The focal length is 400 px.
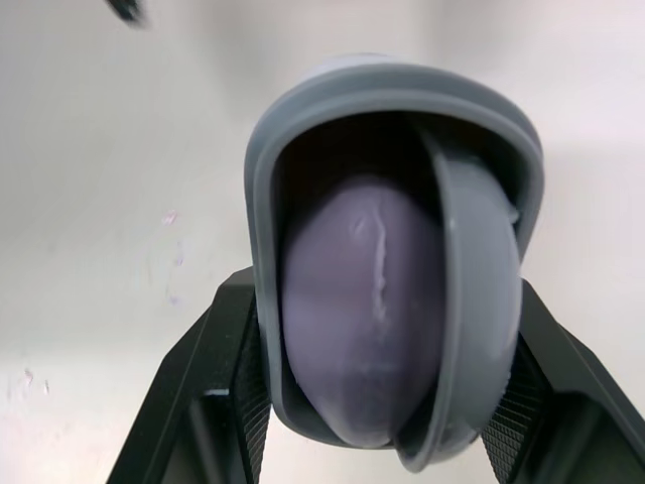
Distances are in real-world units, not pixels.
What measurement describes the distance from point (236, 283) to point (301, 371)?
2.0 centimetres

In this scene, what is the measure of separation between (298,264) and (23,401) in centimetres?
16.8

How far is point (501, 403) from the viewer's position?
66 mm

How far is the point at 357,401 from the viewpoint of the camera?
0.192 ft

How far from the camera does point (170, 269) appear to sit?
6.04 inches

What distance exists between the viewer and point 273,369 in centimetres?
6.6

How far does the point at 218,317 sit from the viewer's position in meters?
0.065

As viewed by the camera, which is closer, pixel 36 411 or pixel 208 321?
pixel 208 321

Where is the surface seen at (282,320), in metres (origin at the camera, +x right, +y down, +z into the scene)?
(-0.007, 0.013, 0.065)

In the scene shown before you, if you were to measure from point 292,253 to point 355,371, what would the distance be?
0.020 meters

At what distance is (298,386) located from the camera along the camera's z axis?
0.067 meters

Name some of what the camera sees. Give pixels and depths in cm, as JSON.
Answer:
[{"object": "soap", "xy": [363, 304], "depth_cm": 5.6}]

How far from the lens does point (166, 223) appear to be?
0.506 feet

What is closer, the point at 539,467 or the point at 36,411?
the point at 539,467

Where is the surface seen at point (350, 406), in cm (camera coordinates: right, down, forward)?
(0.4, 2.4, 5.9)

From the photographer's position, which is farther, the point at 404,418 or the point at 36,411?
the point at 36,411

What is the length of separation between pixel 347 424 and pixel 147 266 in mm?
122

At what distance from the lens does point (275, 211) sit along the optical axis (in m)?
0.060
